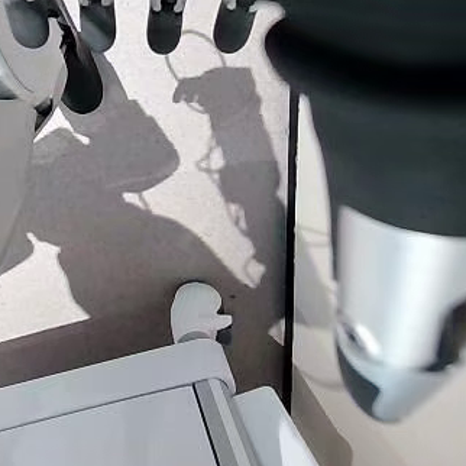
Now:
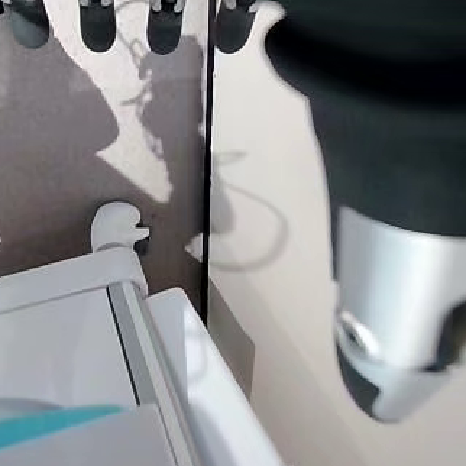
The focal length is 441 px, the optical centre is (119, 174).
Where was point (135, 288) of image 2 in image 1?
[223, 386]
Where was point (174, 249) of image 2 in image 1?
[256, 333]
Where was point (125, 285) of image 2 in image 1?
[212, 383]
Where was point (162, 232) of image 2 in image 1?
[243, 315]
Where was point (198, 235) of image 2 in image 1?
[281, 319]
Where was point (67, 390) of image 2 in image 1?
out of view
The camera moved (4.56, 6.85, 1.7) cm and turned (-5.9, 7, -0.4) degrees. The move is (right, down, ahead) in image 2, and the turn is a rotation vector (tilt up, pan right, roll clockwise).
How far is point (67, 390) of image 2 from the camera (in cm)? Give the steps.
Match in image 1: out of view, so can't triangulate
Depth by eye ~ 56.1 cm
